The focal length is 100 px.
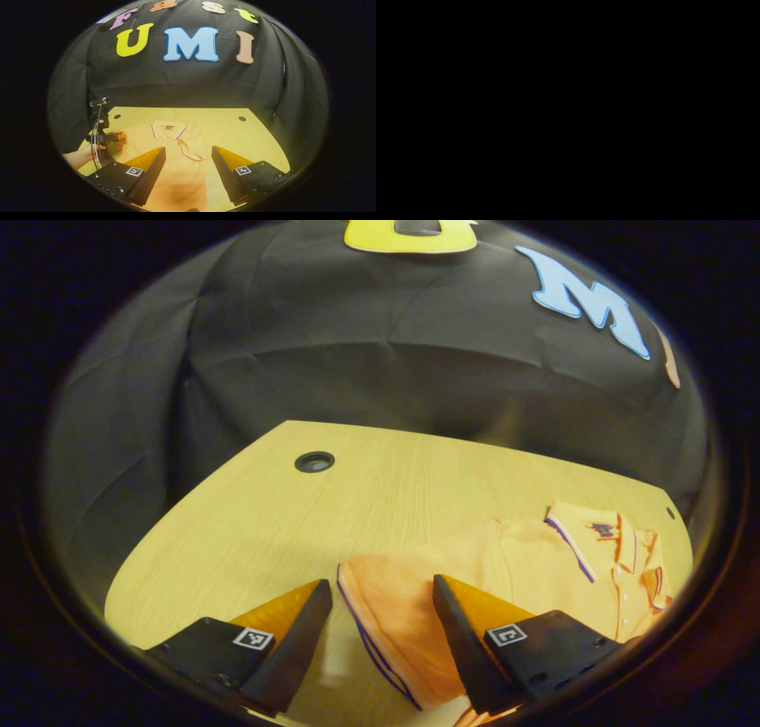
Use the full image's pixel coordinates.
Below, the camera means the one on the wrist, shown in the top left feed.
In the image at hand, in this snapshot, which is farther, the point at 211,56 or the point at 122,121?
the point at 211,56

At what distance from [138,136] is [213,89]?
1.811 feet

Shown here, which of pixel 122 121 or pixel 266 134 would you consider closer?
pixel 266 134

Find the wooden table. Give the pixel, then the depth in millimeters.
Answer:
[234, 135], 347 millimeters

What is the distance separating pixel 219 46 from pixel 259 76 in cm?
38.1

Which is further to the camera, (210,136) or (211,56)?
(211,56)

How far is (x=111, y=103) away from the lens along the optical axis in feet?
2.01

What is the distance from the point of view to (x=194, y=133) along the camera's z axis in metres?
0.36

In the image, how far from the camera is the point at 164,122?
1.364ft

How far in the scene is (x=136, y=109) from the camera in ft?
1.71

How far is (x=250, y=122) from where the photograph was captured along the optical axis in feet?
1.35

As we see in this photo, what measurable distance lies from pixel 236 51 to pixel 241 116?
485 mm

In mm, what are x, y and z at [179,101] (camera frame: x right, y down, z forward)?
(-63, -59, 669)

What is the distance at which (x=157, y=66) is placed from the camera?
54.5cm

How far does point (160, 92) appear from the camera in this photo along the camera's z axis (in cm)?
63.6

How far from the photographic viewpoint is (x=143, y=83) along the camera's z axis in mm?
598

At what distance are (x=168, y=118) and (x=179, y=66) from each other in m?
0.37

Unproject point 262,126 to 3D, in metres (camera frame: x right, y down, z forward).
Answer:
(0.398, 0.106, 0.382)

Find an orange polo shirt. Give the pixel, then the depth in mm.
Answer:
(173,176), 194 mm
